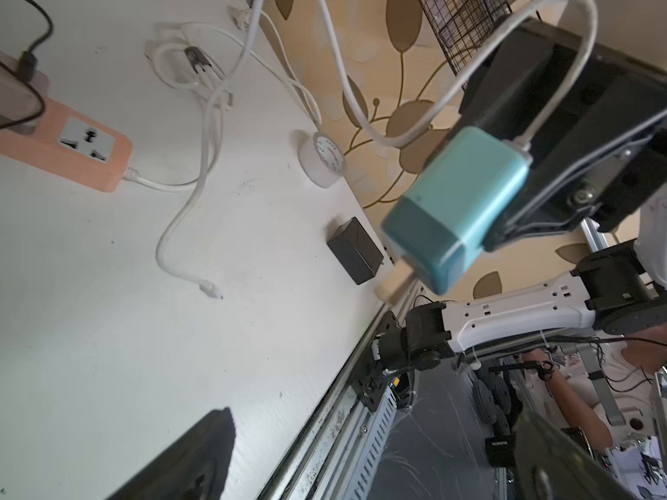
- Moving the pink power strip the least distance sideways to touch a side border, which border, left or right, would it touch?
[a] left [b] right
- [a] left
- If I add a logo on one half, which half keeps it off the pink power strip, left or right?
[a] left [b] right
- [b] right
